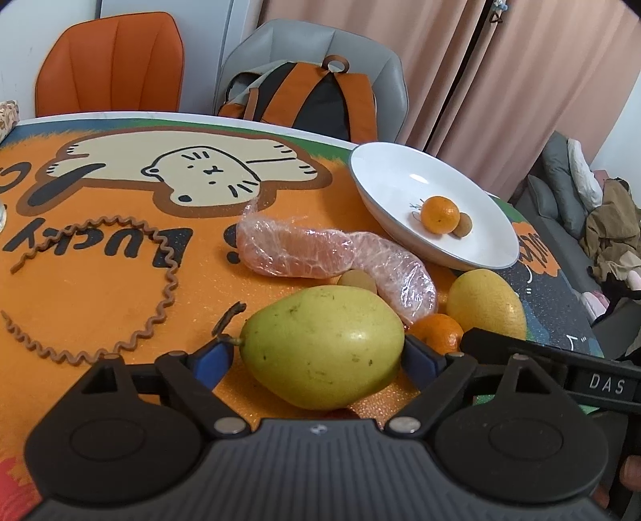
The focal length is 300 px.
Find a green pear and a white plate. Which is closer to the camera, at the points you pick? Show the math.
Green pear: at (323, 348), depth ≈ 11.5 cm
White plate: at (395, 178), depth ≈ 33.0 cm
Depths: 11.5 < 33.0
Closer: green pear
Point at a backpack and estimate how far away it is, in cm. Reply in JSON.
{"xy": [317, 98], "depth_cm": 57.1}
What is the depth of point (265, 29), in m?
0.572
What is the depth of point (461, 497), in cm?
3.6
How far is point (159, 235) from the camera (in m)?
0.203
